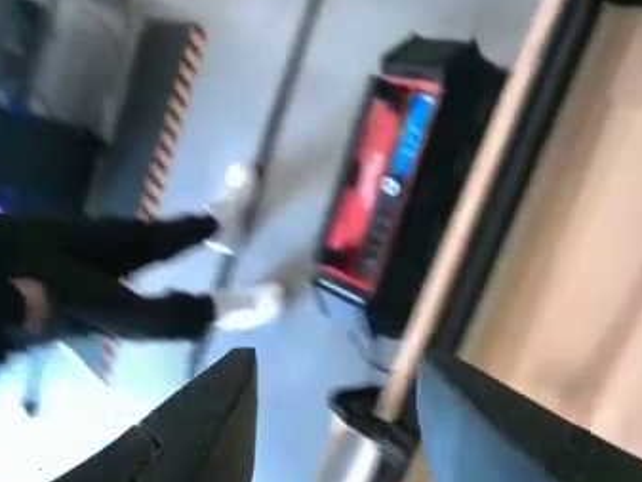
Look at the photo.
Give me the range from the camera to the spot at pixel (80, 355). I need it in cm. I'd say 274.8 cm.
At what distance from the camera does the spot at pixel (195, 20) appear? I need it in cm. It's roughly 241.2 cm from the lens.
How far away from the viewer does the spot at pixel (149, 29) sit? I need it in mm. 2671 mm.
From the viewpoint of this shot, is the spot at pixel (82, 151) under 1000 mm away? no
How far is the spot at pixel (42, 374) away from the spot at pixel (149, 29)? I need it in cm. The distance is about 173.5 cm.
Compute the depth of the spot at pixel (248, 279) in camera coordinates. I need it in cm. Its depth is about 197.6 cm.
